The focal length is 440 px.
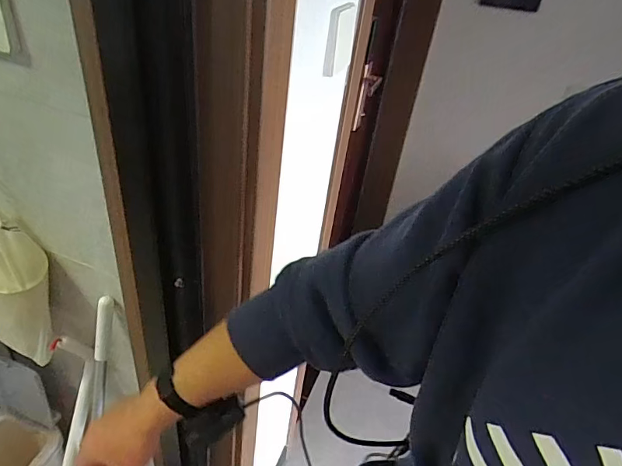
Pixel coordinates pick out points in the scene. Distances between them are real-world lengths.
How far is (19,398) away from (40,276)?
0.533 meters

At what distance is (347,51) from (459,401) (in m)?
0.559

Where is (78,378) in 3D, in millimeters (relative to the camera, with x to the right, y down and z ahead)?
(-595, 372, 1077)

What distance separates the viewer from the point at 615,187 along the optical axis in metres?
0.201

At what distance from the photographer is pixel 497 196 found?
245mm

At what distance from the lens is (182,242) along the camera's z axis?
63.6 cm

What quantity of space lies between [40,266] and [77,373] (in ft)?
1.415

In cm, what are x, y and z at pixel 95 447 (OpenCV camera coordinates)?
(-24.8, 24.6, 48.5)

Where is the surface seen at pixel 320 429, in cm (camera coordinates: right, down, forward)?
(2.4, 53.3, 118.6)

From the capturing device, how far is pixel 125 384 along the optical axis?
98.5 cm

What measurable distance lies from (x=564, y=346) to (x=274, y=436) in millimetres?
1352

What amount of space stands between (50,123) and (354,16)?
47.3 centimetres

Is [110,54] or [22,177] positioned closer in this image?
[110,54]

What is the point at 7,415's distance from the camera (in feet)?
3.547

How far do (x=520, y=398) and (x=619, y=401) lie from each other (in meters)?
0.045

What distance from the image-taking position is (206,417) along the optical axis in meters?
0.464

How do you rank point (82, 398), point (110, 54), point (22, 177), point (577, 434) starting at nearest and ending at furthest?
point (577, 434) → point (110, 54) → point (22, 177) → point (82, 398)

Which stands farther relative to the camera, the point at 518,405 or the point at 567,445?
the point at 518,405

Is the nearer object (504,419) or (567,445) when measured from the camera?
(567,445)

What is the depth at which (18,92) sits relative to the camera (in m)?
0.613

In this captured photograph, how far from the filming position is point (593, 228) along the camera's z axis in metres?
0.205

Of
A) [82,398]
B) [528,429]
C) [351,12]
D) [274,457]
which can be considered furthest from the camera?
[274,457]

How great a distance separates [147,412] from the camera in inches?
18.20
